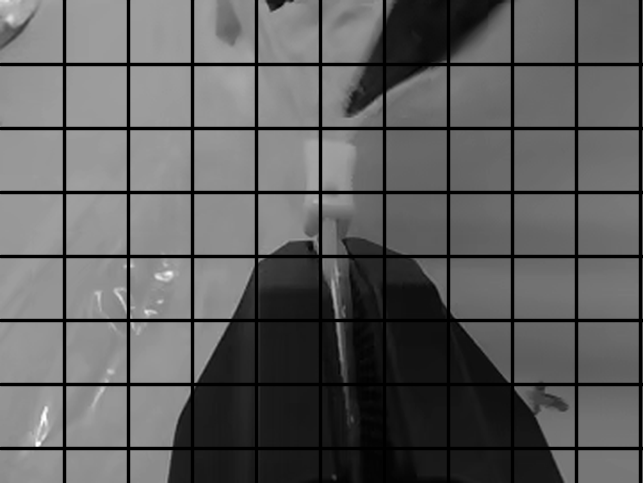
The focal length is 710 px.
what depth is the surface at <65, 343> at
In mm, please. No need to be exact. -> 216 millimeters.
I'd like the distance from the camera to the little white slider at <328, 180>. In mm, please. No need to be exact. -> 99 millimeters.
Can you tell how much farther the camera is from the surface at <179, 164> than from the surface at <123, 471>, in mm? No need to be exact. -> 92 millimeters.
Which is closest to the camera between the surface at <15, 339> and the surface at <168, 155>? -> The surface at <15, 339>.
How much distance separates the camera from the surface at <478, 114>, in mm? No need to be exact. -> 204 millimeters.
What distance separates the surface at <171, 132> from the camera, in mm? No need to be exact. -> 278 millimeters.
